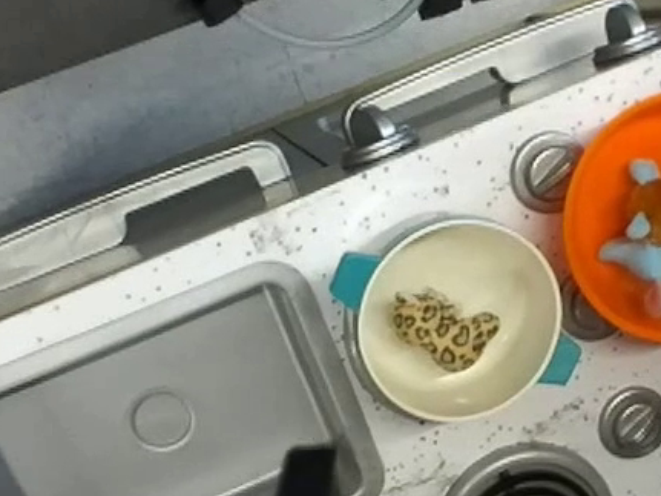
Prompt: In the actual world, the spot at (25, 36) is how far from the spot at (189, 473), in millimeters?
Response: 408

Prompt: Measure the spot at (98, 79) to the spot at (617, 424), straight line. Give it in millimeters.
Response: 725

Prompt: Could you check which is nearer to the camera, the spot at (25, 36) or the spot at (98, 79)?
Response: spot at (25, 36)

Prompt: Depth check: which is nearer the camera, the spot at (382, 62) or the spot at (189, 473)?
Response: spot at (189, 473)

